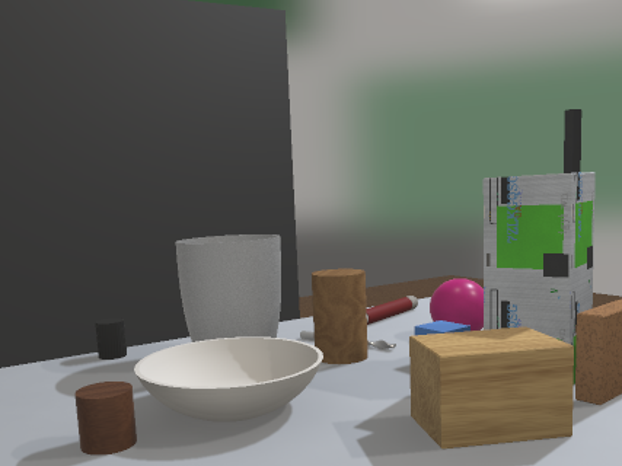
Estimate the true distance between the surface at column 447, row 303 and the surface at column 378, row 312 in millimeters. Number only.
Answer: 103
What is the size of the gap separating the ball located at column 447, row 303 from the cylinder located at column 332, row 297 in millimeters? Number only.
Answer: 73
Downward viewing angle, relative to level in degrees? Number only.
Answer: 4
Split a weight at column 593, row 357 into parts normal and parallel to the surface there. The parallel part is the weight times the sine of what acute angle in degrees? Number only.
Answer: 90
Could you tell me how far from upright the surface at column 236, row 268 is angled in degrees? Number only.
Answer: 1
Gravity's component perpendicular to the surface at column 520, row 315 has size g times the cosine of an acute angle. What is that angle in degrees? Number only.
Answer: 90
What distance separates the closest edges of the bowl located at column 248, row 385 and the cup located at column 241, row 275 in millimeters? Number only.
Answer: 26
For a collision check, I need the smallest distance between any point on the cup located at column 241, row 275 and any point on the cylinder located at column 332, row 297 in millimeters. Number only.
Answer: 26
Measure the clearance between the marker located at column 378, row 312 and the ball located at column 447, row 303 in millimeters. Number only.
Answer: 68
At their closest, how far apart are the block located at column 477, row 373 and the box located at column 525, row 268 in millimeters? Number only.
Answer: 41
